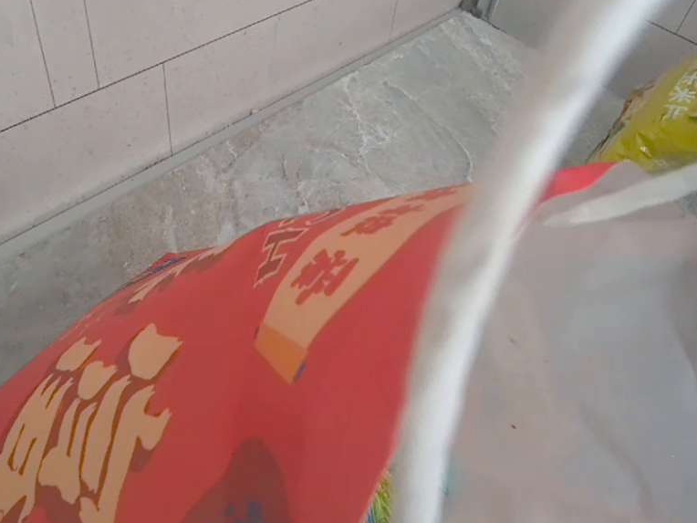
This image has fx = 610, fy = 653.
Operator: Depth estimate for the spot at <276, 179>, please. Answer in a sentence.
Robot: The distance from the camera to the spot at <276, 179> is 500 mm.
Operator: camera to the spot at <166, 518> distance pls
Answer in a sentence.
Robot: The estimated depth of the spot at <166, 518> from the camera is 108 mm.
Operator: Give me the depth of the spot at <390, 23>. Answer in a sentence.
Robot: The spot at <390, 23> has a depth from the camera of 705 mm.
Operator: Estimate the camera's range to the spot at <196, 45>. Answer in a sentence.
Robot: From where the picture was taken, the spot at <196, 45> is about 503 mm away.
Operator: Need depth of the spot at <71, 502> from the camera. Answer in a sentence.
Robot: Measured from the camera, the spot at <71, 502> is 128 mm away.
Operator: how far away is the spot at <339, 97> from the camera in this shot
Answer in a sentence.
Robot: The spot at <339, 97> lies at roughly 582 mm from the camera.
